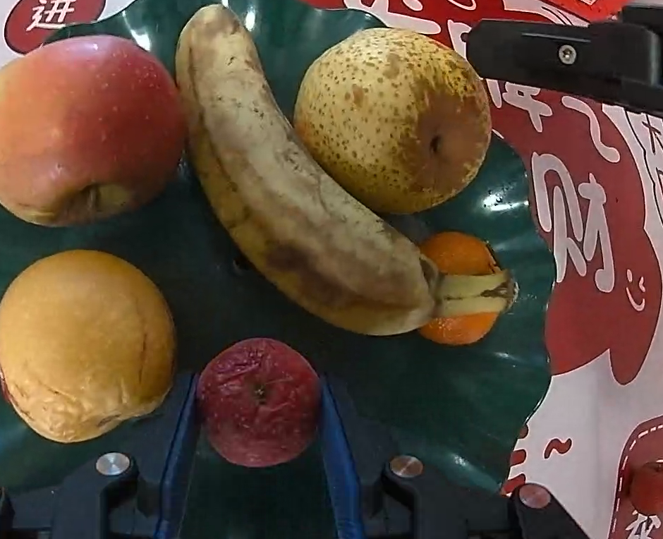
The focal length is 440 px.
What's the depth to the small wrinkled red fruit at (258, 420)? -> 9.8 centimeters
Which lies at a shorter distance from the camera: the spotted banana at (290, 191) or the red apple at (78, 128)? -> The red apple
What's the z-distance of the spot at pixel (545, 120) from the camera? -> 23.4 centimeters
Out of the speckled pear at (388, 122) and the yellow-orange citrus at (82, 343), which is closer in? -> The yellow-orange citrus
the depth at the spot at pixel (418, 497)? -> 7.2 centimeters
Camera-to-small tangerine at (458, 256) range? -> 14.0 centimeters
